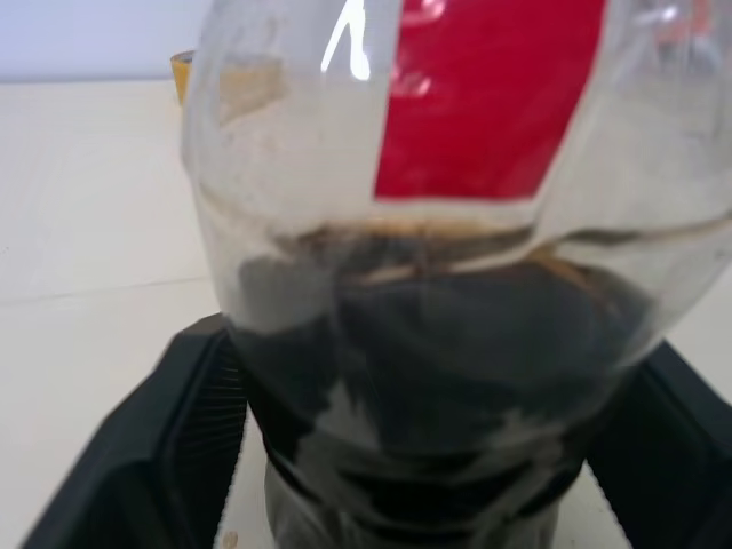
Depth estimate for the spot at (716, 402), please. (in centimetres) Approximately 6.4 centimetres
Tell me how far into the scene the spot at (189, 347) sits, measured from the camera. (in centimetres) Approximately 7.1 centimetres
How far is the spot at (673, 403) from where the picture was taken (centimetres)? Approximately 6.5 centimetres
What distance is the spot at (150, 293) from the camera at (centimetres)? Approximately 18.6 centimetres
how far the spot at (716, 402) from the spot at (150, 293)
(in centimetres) Approximately 18.6 centimetres
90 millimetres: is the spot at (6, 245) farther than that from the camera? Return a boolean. True
